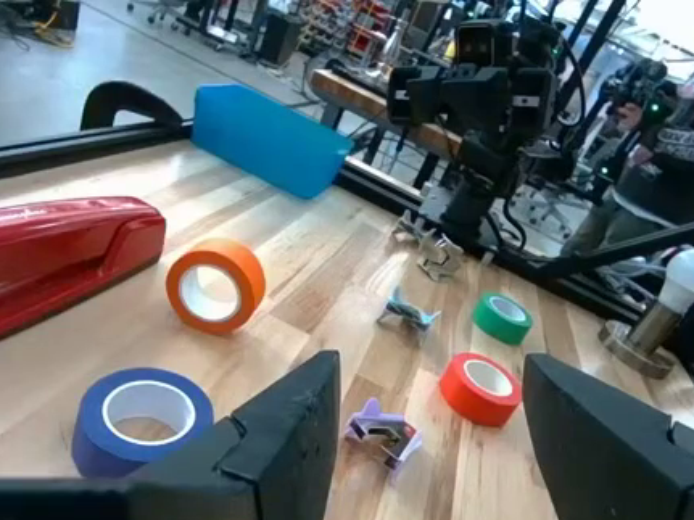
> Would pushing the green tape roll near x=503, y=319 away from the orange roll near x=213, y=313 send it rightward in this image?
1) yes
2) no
1
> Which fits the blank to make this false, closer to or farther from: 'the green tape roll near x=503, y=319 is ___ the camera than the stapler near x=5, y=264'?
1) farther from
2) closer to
2
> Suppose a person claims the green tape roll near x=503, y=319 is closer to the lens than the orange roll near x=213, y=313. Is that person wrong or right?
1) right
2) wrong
2
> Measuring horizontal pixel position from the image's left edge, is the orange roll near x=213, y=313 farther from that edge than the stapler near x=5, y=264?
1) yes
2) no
1
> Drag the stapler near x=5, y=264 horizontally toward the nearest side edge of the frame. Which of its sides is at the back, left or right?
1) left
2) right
2
